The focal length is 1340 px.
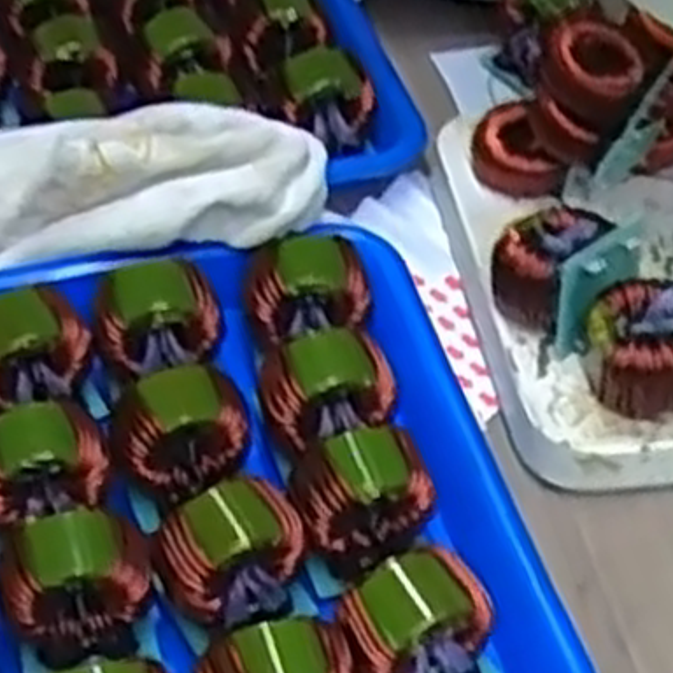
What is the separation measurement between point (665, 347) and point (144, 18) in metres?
0.307

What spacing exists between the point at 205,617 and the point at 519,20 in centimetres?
37.5

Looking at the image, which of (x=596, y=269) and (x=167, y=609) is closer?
(x=167, y=609)

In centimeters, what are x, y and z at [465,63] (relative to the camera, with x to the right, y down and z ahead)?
(6.5, -13.9, 70.2)

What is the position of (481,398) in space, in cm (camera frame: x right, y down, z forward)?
(5.8, 2.5, 54.4)

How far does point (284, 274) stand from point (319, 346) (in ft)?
0.131

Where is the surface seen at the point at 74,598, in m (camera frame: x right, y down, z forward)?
(-0.085, 0.085, 0.428)

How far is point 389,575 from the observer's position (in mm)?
420

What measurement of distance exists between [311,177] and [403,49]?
0.601 feet

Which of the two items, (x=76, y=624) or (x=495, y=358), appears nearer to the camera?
(x=76, y=624)

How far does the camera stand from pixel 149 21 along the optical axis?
63.5cm

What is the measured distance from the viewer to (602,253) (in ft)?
1.639

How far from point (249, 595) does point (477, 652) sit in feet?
0.257

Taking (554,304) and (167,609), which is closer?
(167,609)

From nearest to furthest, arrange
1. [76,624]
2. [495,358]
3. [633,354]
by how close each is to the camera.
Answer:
[76,624], [633,354], [495,358]

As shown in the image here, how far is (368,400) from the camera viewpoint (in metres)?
0.483

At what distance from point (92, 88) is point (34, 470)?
21.3 centimetres

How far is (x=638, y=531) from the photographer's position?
19.94 inches

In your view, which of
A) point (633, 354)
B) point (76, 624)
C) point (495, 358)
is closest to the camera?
point (76, 624)

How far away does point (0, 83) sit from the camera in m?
0.627

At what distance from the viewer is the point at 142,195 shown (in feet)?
1.739

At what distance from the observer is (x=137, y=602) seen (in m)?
0.430

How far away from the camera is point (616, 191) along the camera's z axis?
0.595 metres
